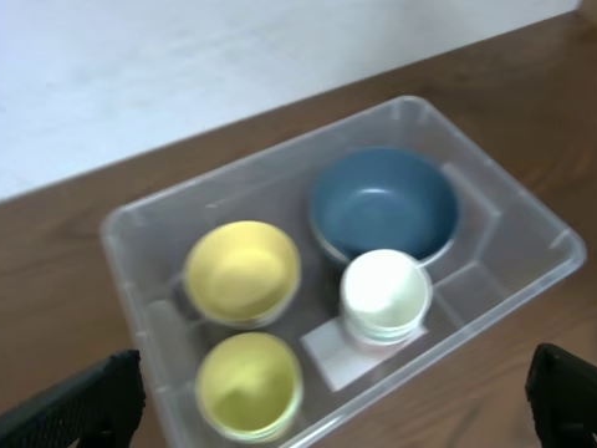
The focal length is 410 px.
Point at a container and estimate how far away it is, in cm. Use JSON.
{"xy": [514, 253], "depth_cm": 45.0}
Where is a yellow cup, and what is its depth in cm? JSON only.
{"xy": [243, 260], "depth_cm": 46.7}
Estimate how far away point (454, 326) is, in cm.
46.8
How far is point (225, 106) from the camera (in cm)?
64.0
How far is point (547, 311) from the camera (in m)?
0.483
